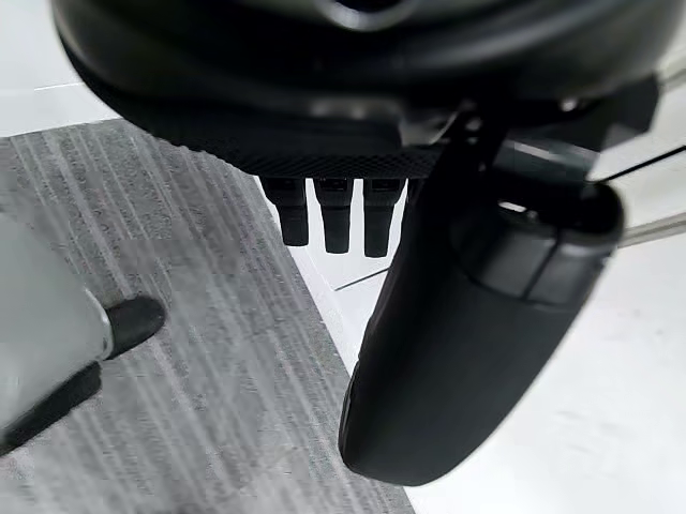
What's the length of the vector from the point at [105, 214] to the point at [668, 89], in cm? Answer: 66.1cm.
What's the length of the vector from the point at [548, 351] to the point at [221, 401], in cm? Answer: 59.1cm.
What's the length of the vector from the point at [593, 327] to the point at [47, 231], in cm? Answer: 68.3cm.
